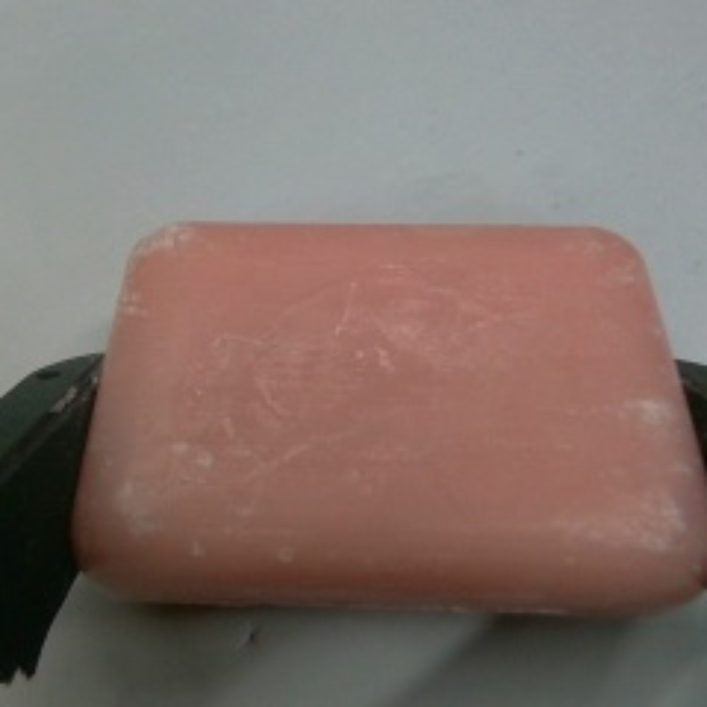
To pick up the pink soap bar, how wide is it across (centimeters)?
4.6 centimetres or so.
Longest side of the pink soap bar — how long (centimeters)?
It measures roughly 6.8 centimetres.
